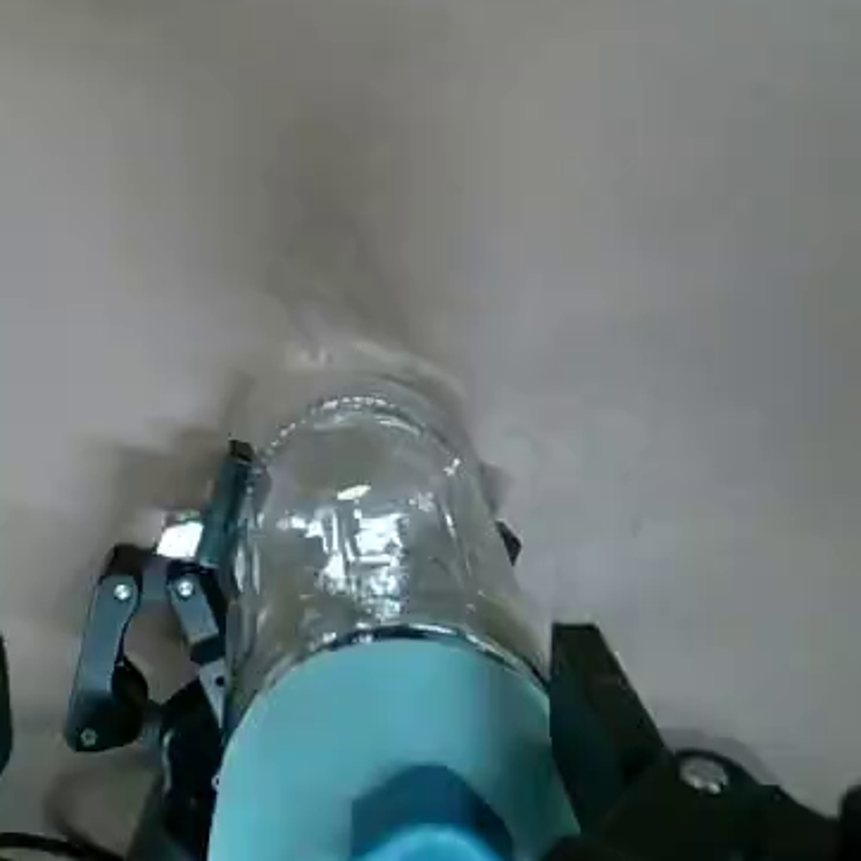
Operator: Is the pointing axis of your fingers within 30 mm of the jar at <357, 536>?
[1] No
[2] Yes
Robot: [2] Yes
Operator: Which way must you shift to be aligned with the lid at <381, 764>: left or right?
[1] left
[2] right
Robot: [2] right
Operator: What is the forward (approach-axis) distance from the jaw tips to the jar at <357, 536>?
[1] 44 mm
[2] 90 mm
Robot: [1] 44 mm
